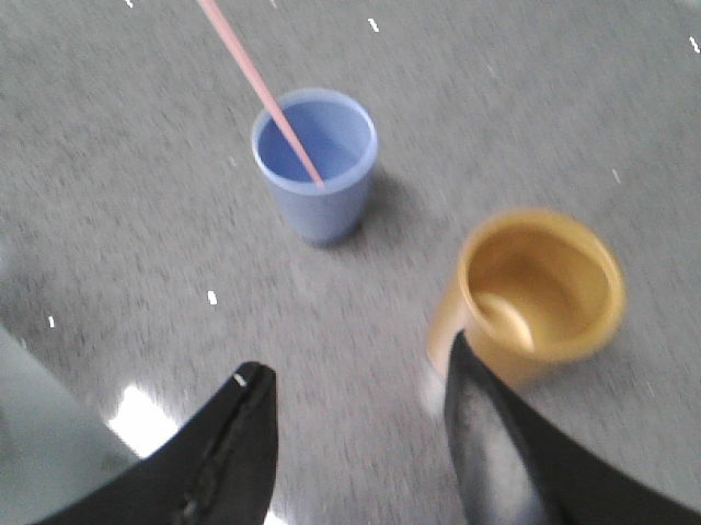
Gripper-frame vertical error to the salmon-pink chopstick? [cm] No need to be exact.

Up: 9 cm

Gripper-frame vertical error to the blue cup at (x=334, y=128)? [cm] No need to be exact.

Up: 2 cm

left or right for the blue cup

Left

Please say whether the salmon-pink chopstick lies to the right of the robot's hand. True or false?

False

Determine if the end effector, advanced 40 cm along its pointing direction, would still be short of the salmon-pink chopstick. True or false?

False

Question for the scene: gripper goes 40 cm ahead in its facing direction — is the blue cup still beyond it? True or false?

False

